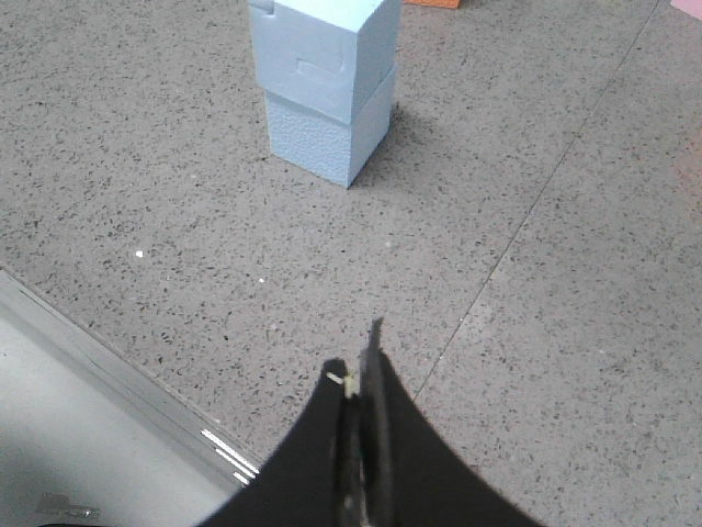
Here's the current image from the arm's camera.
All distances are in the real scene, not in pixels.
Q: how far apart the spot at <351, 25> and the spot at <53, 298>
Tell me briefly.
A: Roughly 0.217 m.
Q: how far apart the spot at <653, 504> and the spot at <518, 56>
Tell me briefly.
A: Roughly 0.326 m.
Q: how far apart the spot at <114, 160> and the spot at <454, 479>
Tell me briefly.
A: Roughly 0.340 m.
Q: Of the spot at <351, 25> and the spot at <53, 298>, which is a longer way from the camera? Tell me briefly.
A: Probably the spot at <53, 298>.
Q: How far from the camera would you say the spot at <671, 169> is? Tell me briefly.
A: The spot at <671, 169> sits about 0.380 m away.
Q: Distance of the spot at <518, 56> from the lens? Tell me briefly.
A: 0.434 m, roughly.
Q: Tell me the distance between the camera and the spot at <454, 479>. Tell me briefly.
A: That's 0.071 m.
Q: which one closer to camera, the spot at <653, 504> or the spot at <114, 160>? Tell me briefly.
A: Should be the spot at <653, 504>.
